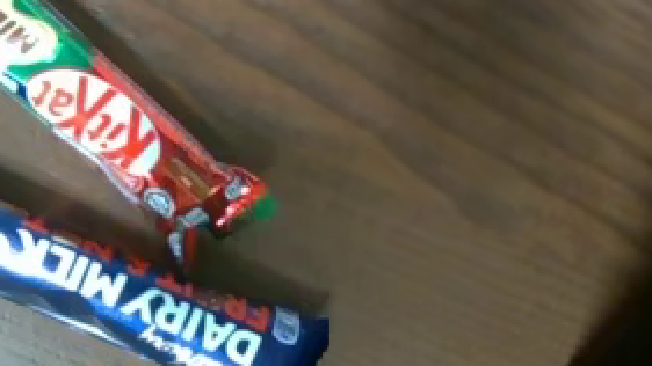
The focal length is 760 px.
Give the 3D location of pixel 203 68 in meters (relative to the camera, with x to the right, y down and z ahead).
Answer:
(-0.039, -0.035, 0.237)

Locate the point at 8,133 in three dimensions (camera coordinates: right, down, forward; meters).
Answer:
(-0.095, -0.015, 0.219)

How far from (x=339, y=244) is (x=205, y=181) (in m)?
0.054

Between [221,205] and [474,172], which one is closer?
[221,205]

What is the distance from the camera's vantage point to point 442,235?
0.822 ft

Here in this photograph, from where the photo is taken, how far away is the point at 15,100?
22.0cm

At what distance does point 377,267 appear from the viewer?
0.799 feet

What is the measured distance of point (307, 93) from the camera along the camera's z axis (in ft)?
0.802

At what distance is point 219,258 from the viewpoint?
0.756 feet

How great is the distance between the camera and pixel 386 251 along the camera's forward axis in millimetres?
245

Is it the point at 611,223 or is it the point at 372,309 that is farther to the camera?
the point at 611,223

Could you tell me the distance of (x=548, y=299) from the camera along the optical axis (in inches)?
10.14

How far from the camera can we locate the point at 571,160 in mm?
266

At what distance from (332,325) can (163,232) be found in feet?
0.205

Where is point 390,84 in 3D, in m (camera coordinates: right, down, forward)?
(0.020, -0.031, 0.252)

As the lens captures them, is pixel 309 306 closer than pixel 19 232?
No

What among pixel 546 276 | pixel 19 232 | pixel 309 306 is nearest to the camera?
pixel 19 232

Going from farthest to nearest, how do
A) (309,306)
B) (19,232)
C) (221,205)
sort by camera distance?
(309,306), (221,205), (19,232)

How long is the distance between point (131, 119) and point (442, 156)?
4.07 inches

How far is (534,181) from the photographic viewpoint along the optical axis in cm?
26.1

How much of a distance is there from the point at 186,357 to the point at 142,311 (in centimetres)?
1.9

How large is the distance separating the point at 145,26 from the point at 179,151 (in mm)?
50

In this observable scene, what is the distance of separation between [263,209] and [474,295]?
0.261 ft
